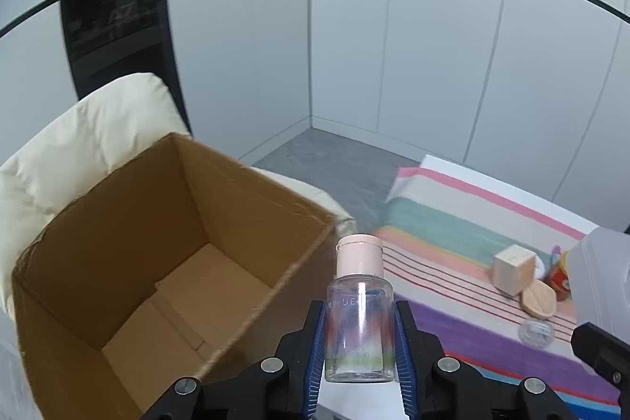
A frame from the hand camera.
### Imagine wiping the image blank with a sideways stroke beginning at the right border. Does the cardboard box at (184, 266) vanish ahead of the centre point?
No

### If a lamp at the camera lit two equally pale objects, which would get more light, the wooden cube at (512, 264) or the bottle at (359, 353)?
The bottle

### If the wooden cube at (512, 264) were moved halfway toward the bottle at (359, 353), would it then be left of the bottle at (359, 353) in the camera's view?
No

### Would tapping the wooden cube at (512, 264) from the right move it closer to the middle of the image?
Yes

